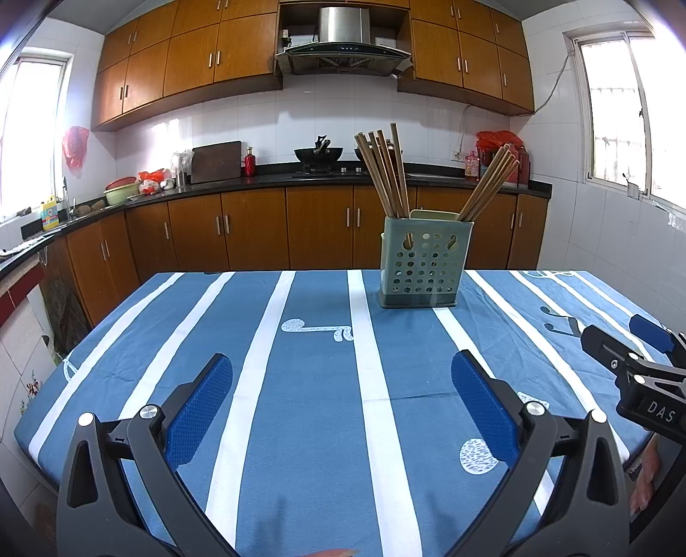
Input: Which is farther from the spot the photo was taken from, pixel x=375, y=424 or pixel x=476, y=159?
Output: Pixel x=476, y=159.
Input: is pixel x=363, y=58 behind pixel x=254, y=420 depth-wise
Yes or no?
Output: Yes.
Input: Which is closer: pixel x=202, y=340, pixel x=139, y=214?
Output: Pixel x=202, y=340.
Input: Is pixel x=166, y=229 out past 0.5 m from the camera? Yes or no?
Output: Yes.
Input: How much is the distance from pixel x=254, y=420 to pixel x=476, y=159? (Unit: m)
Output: Approximately 2.26 m.
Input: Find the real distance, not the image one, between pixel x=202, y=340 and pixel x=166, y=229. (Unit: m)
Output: Approximately 1.42 m.
